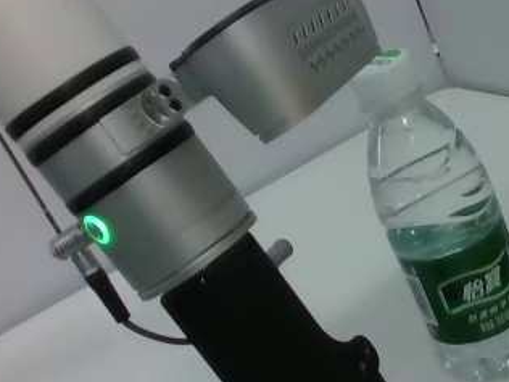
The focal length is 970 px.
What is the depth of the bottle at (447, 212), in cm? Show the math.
Actual size ≈ 5.7 cm
Opposite edges: (389, 237), (493, 194)
Size in the image = √((493 − 389)² + (237 − 194)²) = 113 px
Depth = focal length × actual size / size in the image = 970 × 5.7 / 113 = 48.9 cm
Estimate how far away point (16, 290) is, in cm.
85.5
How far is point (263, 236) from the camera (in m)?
0.828
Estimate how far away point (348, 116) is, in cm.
96.6
